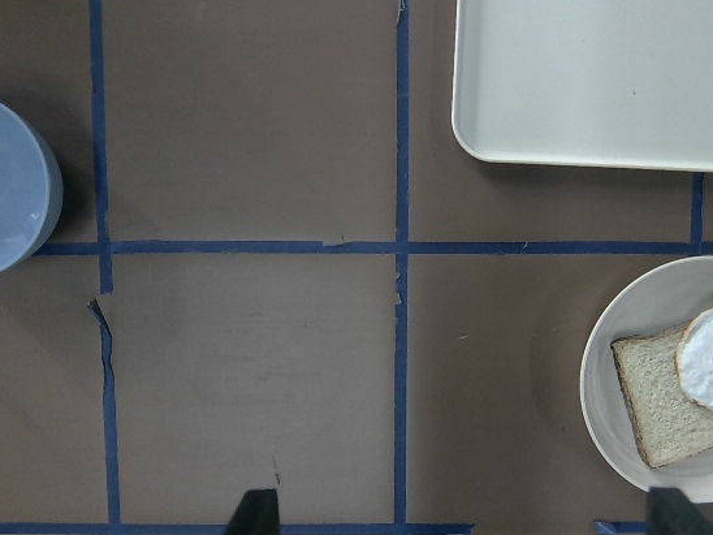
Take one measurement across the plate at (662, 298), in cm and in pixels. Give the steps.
Actual size ≈ 19.8 cm
Opposite edges: (701, 257), (701, 501)
Size in pixels = 501 - 257 = 244 px
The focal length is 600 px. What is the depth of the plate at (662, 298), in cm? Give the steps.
Depth = focal length · actual size / size in pixels = 600 · 19.8 / 244 = 48.7 cm
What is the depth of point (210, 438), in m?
0.50
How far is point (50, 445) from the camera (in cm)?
50.0
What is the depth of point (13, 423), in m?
0.50
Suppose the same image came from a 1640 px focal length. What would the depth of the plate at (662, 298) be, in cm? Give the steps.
Depth = focal length · actual size / size in pixels = 1640 · 19.8 / 244 = 133.1 cm
